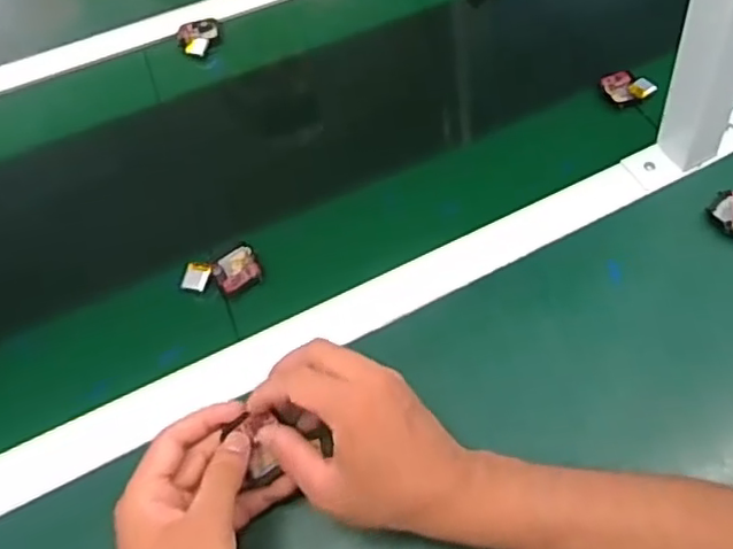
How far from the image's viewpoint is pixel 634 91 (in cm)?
60.5

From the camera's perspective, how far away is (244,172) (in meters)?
1.188

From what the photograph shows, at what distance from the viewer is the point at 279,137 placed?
119.9 centimetres

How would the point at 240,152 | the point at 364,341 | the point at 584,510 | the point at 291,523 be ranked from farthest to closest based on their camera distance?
the point at 240,152 → the point at 364,341 → the point at 291,523 → the point at 584,510

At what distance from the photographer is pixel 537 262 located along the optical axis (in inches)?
20.90

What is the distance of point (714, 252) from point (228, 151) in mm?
831

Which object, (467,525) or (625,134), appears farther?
(625,134)

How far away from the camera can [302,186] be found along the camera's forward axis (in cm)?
126.2

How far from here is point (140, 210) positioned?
1108 mm

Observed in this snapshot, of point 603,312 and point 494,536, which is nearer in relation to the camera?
point 494,536

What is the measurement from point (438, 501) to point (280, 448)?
9.8 cm

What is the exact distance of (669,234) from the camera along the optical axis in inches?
20.60

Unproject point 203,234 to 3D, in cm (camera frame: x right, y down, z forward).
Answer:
(-25.1, -7.5, 117.3)

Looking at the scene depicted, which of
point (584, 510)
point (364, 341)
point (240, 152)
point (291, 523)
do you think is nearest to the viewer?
point (584, 510)

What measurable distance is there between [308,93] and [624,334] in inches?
32.81

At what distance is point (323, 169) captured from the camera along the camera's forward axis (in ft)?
4.163

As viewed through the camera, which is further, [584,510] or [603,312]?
[603,312]

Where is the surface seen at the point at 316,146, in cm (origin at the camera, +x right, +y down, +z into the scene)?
(-8.3, -23.6, 124.7)

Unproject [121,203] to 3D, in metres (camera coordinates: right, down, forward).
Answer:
(-0.351, -0.116, 1.090)

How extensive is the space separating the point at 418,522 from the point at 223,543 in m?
0.106

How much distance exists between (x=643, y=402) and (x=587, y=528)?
0.123m

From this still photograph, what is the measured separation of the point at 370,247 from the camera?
610mm
